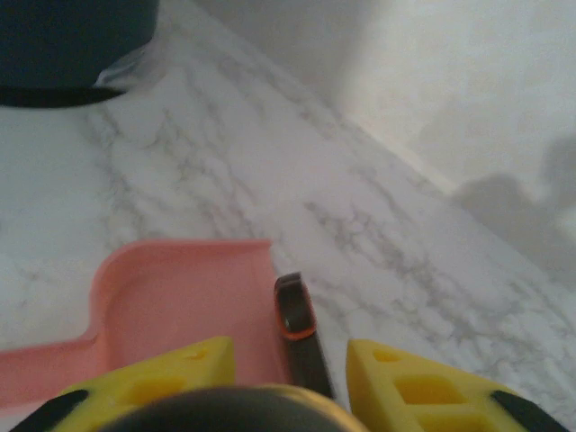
To bring the tool in line with the dustpan @ column 180, row 301, nudge it left.
The axial distance from the jaws to the dustpan @ column 180, row 301 is 0.116 metres.
